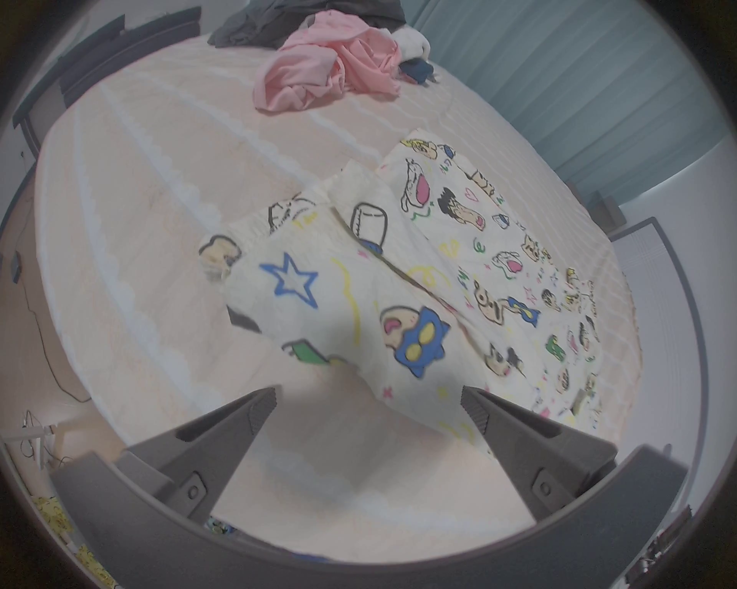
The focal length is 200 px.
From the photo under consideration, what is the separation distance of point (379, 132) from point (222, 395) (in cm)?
28.5

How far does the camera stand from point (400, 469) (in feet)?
0.341

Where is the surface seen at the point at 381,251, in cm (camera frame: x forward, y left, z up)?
(11.4, -0.8, 2.5)

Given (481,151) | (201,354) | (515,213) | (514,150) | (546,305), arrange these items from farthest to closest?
(514,150) → (481,151) → (515,213) → (546,305) → (201,354)

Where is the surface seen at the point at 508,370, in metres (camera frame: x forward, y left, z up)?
(0.135, -0.114, -0.062)

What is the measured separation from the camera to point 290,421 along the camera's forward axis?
0.309 feet

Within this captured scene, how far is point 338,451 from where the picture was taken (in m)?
0.097

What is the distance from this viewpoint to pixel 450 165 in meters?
0.216

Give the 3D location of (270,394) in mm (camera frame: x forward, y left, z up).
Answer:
(88, 49, -50)

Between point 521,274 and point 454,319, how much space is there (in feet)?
0.520

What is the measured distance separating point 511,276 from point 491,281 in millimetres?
48

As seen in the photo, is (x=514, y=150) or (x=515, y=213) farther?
(x=514, y=150)

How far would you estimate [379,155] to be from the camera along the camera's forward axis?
0.592ft

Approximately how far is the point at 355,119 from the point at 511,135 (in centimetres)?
78.8

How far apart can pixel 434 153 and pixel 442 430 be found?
0.292 meters

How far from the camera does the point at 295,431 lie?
0.307ft

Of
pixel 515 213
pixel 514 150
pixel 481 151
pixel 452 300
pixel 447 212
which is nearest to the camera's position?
pixel 452 300

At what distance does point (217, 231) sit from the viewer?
0.357 ft

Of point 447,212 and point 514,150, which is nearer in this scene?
point 447,212

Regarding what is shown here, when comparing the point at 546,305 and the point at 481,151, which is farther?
the point at 481,151

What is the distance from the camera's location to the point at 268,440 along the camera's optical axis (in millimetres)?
87

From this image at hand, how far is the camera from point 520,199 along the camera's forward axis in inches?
11.66

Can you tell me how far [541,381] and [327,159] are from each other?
302mm
